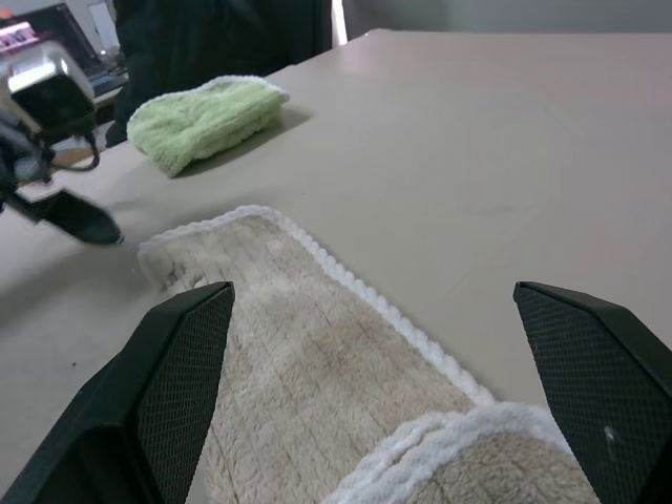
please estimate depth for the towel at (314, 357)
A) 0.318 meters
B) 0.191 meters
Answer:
B
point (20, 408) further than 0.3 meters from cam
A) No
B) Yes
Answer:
A
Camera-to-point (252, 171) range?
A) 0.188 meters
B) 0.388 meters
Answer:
B
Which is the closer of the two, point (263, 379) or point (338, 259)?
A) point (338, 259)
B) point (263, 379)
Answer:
B
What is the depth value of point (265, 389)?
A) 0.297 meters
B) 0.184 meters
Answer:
B
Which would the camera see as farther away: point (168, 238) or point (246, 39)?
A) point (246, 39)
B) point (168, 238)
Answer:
A
